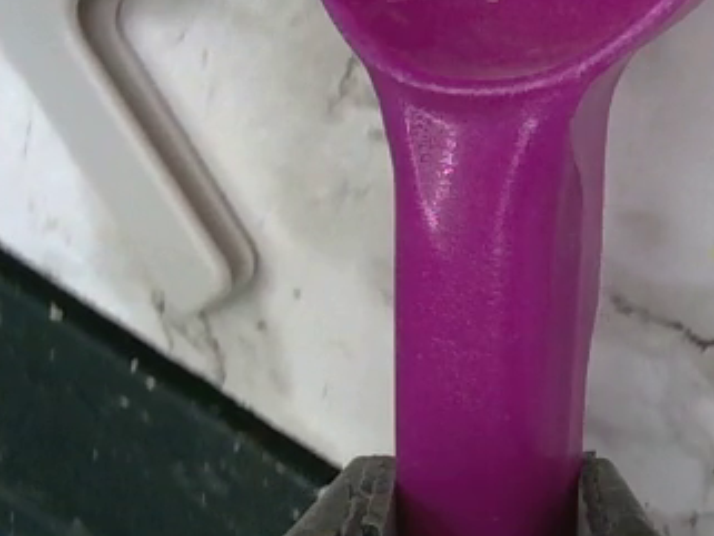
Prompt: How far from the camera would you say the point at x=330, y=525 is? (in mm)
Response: 111 millimetres

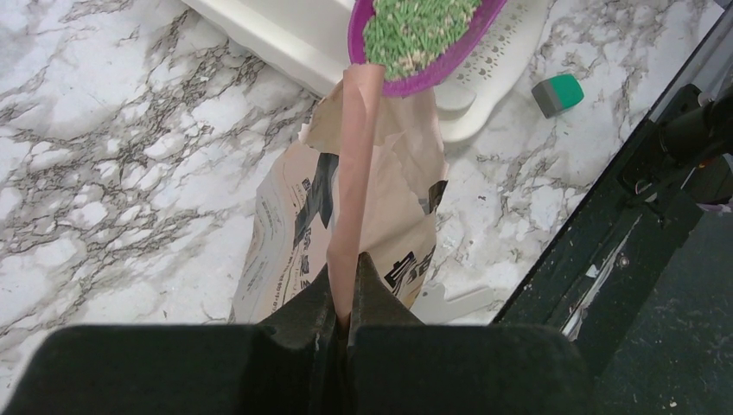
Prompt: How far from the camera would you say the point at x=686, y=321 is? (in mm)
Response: 436 millimetres

